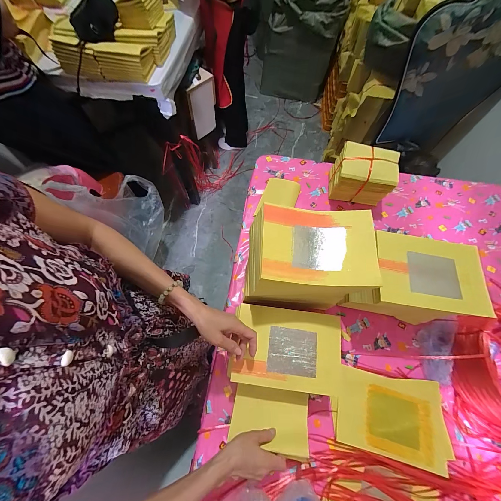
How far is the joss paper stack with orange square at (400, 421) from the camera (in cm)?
53.0
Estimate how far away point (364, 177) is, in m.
0.651
